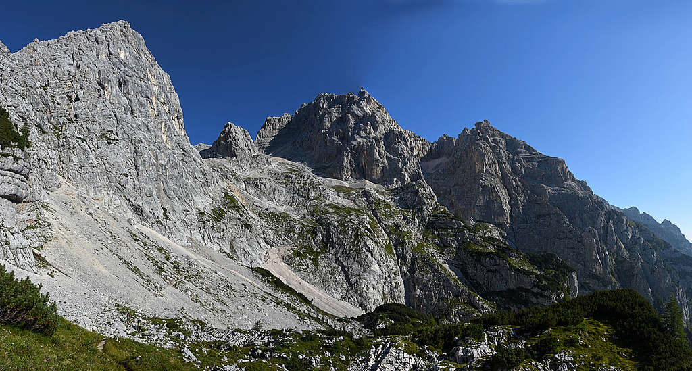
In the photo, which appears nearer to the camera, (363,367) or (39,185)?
(363,367)

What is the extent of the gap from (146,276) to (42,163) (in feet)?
123

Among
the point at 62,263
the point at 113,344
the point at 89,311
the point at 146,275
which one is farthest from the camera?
the point at 146,275

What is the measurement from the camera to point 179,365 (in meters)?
24.9

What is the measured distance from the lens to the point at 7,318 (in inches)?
694

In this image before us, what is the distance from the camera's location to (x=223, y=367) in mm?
28250

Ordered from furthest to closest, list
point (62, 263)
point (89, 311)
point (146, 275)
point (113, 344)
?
1. point (146, 275)
2. point (62, 263)
3. point (89, 311)
4. point (113, 344)

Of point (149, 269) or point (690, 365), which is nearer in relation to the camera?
point (690, 365)

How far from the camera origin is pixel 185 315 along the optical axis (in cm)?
4953

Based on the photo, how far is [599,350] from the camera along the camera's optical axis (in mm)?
30578

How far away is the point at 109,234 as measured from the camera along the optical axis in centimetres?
6419

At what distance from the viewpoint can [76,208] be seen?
66438 millimetres

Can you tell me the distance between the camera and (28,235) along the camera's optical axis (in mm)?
44844

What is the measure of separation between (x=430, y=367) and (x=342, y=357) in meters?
9.88

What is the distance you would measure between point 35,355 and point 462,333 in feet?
121

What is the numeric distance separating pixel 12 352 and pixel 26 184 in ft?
168

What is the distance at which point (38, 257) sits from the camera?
41656 millimetres

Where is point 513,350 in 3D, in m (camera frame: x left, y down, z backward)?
(-16.64, 16.40, -31.69)

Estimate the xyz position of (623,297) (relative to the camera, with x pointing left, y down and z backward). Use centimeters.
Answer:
(-3157, 1277, -3625)

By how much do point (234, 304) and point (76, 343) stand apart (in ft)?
171

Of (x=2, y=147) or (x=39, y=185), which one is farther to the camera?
(x=39, y=185)

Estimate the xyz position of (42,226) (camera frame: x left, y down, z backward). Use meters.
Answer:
(46.80, 6.37, -49.19)

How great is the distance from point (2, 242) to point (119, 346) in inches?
1165
